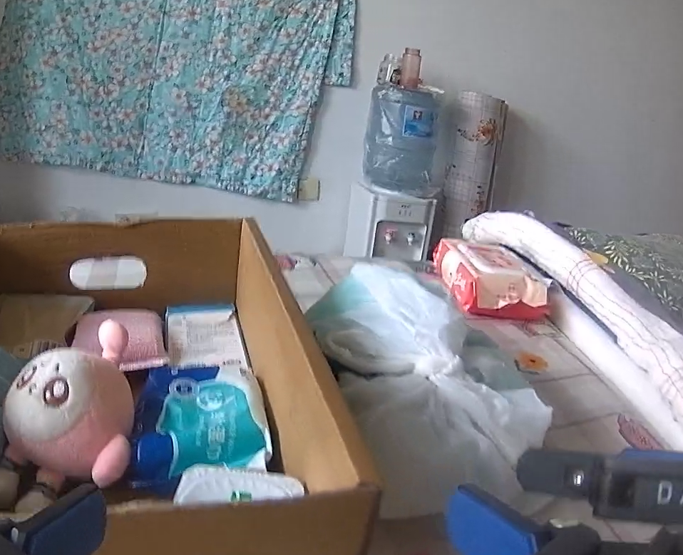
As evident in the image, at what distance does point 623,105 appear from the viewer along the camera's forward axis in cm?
229.2

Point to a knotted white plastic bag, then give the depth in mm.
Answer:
(423, 372), 352 mm

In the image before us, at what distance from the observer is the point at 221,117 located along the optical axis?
192.7 cm

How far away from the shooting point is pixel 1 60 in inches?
62.52

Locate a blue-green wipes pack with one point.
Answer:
(212, 429)

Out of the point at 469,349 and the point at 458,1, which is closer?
the point at 469,349

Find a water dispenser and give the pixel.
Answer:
[398, 165]

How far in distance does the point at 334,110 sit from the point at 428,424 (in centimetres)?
185.7

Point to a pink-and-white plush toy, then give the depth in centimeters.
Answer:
(70, 415), 27.7 centimeters

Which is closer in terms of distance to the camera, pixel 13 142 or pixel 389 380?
pixel 389 380

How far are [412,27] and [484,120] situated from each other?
460 mm

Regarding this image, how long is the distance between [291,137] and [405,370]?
1.78m

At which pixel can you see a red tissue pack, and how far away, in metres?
[490,286], 0.667 metres

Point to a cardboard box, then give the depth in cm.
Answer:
(316, 379), 26.0 cm

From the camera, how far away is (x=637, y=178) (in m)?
2.45

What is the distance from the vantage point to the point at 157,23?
68.12 inches

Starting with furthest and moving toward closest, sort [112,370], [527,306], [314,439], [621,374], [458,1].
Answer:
[458,1], [527,306], [621,374], [112,370], [314,439]

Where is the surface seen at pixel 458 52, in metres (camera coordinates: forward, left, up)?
(2.037, -0.493, 0.935)

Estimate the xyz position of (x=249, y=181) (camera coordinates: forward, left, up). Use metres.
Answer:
(2.033, 0.347, 0.377)

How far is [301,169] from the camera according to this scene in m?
2.08

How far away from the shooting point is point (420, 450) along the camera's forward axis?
31.7 centimetres

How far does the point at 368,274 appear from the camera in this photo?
0.44 metres

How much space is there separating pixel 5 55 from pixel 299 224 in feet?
4.45
